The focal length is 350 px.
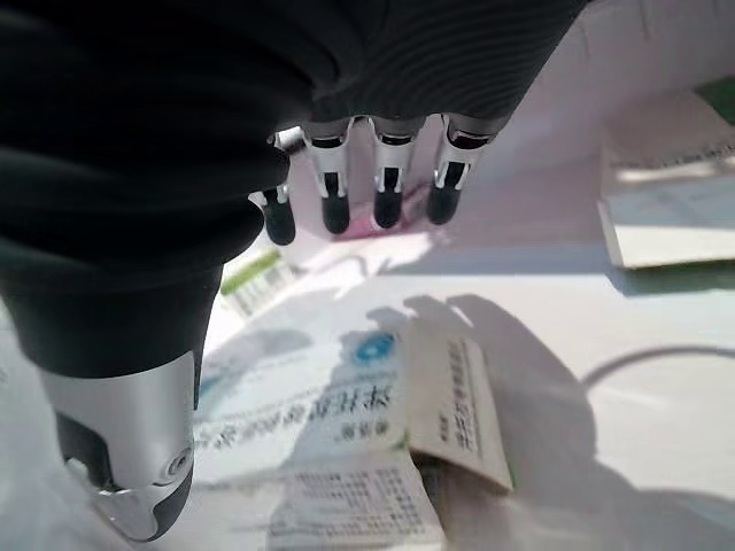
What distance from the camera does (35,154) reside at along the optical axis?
0.03 metres

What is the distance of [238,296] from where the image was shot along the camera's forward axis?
0.29 meters
